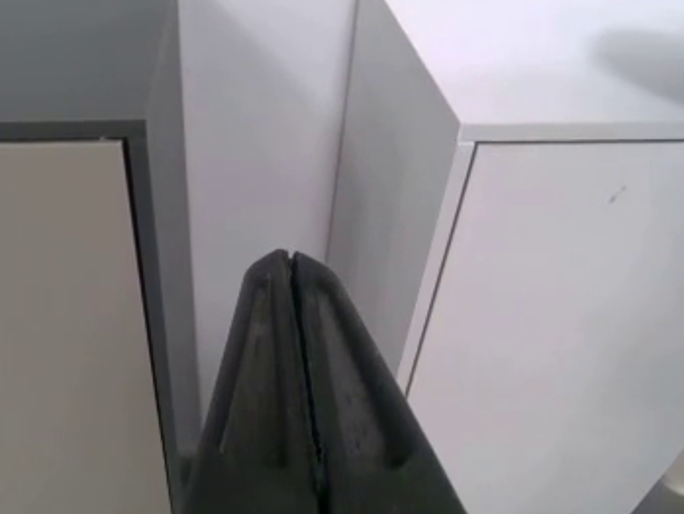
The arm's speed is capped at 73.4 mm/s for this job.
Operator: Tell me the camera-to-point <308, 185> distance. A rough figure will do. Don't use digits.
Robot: Six hundred eighty millimetres.
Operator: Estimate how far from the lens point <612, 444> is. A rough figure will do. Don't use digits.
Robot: Five hundred forty-five millimetres.
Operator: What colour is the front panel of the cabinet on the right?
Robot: white
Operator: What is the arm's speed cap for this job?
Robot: 73.4 mm/s
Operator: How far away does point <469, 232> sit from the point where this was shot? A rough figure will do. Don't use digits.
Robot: Three hundred seventy-eight millimetres.
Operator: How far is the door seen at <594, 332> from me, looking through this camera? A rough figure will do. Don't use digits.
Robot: Four hundred fifty-one millimetres.
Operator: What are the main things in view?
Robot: two cabinets, a wall and gripper fingers
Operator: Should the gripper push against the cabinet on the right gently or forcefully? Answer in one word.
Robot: gently
